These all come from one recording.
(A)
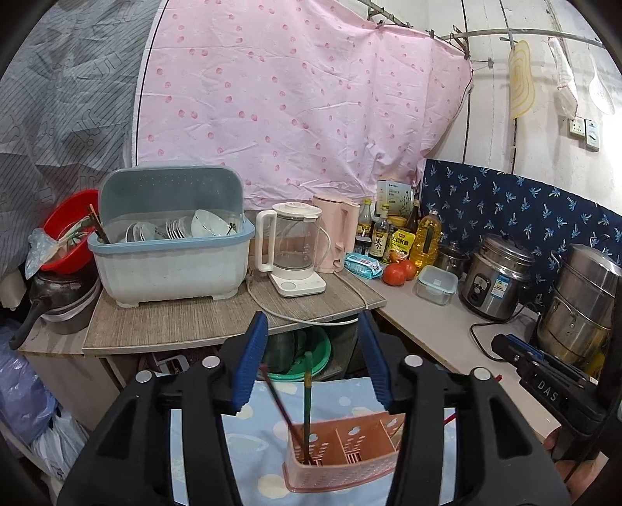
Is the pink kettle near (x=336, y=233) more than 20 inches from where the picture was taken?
Yes.

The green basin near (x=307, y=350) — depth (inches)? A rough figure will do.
32 inches.

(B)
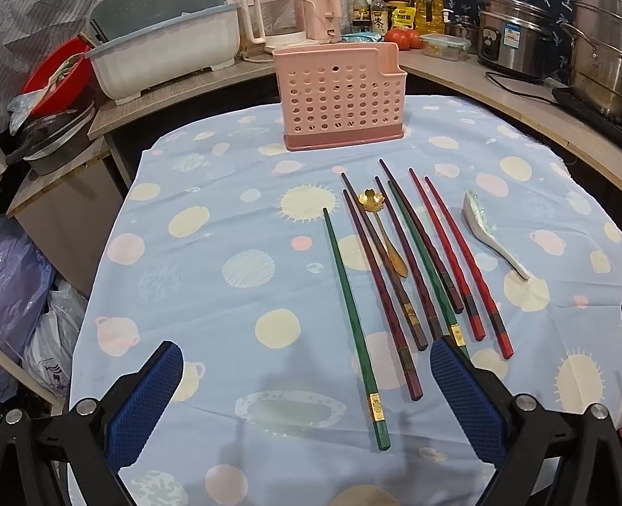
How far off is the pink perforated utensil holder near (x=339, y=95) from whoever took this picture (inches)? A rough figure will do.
15 inches.

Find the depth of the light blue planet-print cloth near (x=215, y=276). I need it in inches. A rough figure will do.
11 inches.

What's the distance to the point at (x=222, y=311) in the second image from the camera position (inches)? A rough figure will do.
10 inches.

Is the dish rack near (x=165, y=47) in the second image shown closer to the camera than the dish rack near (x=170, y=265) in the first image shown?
No.

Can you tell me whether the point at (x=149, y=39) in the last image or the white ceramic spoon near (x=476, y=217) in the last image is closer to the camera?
The white ceramic spoon near (x=476, y=217) in the last image.

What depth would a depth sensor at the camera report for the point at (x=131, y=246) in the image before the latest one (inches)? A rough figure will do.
15 inches.

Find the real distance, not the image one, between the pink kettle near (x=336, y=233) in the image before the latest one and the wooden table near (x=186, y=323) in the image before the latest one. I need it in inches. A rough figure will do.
20 inches.

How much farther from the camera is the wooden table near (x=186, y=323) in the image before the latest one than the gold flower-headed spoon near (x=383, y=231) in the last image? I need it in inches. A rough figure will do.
6 inches.

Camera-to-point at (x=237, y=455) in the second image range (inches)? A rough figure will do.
6 inches.

